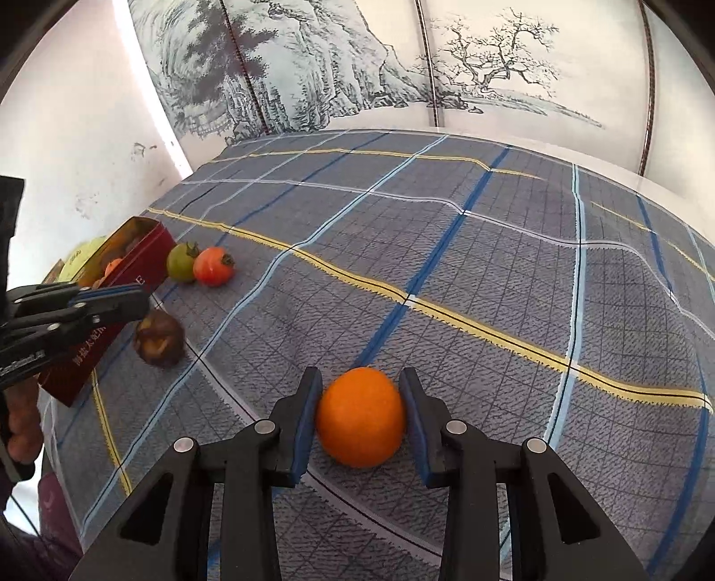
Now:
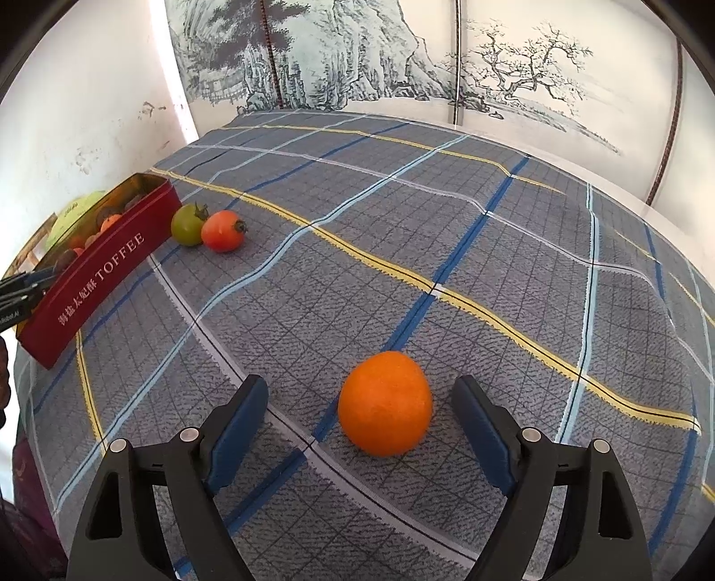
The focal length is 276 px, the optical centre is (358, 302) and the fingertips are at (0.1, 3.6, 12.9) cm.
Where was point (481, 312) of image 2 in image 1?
[454, 319]
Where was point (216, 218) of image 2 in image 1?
[204, 255]
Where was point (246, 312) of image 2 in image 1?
[236, 337]
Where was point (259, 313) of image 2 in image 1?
[248, 335]
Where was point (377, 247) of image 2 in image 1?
[354, 264]
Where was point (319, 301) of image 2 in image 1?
[297, 315]
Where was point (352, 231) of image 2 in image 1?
[331, 251]
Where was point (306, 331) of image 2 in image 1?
[289, 348]
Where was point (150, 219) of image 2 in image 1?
[148, 261]
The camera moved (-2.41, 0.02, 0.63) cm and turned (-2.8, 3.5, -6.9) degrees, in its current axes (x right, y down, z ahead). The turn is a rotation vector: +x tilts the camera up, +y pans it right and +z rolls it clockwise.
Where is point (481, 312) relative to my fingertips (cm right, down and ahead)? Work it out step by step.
Match in image 1: (454, 319)
Lens distortion: too large to triangulate
Depth ≈ 14.7 cm
Right of the camera ≈ 7.1 cm
Down from the camera ≈ 0.5 cm
Offset = (right, down, depth) - fingertips = (7.1, 0.5, 14.7) - (0.1, 3.6, 12.9) = (7.0, -3.1, 1.8) cm
Would the fingertips close on that exact spot? no
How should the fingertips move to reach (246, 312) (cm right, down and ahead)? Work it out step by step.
Match in image 1: (236, 337)
Lens distortion: too large to triangulate
Depth ≈ 15.7 cm
Right of the camera ≈ -6.8 cm
Down from the camera ≈ 0.6 cm
Offset = (right, down, depth) - fingertips = (-6.8, 0.6, 15.7) - (0.1, 3.6, 12.9) = (-6.9, -3.0, 2.8) cm
Would the fingertips close on that exact spot? no
